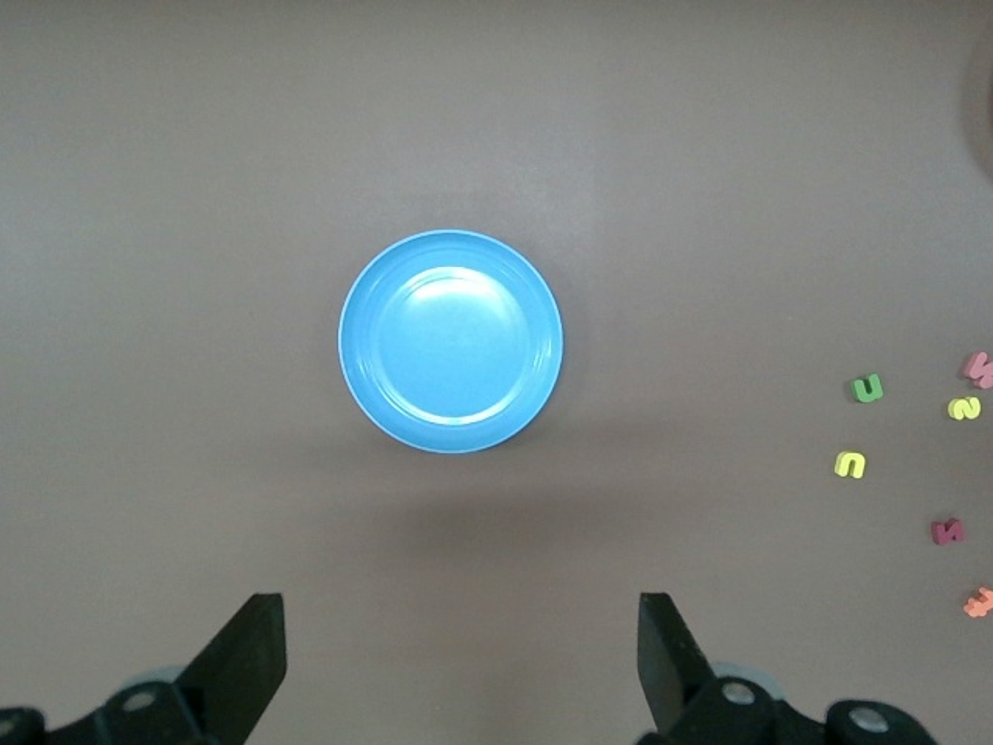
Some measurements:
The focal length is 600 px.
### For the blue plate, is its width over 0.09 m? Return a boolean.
True

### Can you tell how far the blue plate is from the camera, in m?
Approximately 0.547 m.

